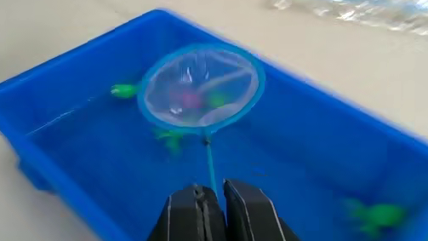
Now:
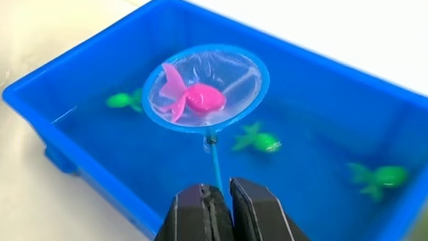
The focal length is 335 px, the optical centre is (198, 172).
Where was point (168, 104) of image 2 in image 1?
moved
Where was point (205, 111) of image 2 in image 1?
moved
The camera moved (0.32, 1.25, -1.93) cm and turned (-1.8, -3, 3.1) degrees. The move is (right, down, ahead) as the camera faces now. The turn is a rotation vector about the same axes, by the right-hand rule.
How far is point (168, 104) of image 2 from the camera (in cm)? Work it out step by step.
Match in image 1: it moved, so can't triangulate
Estimated depth ≈ 19.6 cm
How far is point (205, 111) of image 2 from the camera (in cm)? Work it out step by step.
Match in image 1: it moved, so can't triangulate
Estimated depth ≈ 19.5 cm
